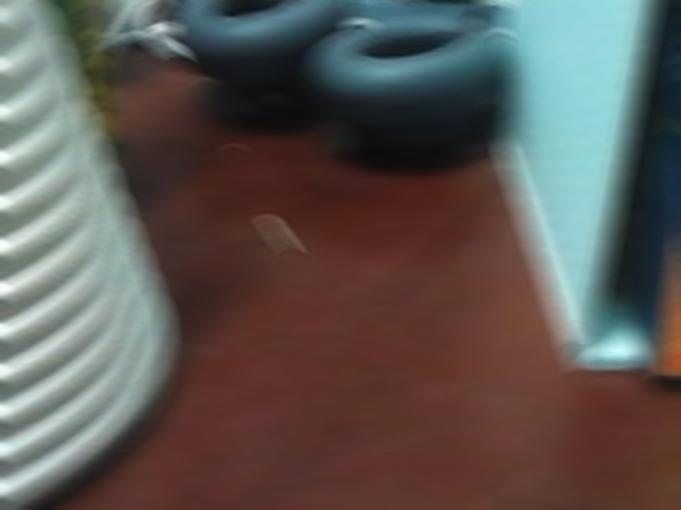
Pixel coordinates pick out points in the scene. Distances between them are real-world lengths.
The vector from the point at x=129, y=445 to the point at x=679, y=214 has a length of 170mm.
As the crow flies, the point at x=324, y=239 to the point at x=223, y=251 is 37mm.
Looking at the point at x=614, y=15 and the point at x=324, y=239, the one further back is the point at x=324, y=239.
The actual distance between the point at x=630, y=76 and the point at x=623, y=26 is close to 15mm.
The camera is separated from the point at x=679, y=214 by 303mm.
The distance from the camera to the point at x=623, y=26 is 293mm.
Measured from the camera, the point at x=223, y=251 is 391mm away.
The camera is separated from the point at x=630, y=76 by 289mm.
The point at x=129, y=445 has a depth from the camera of 301mm.
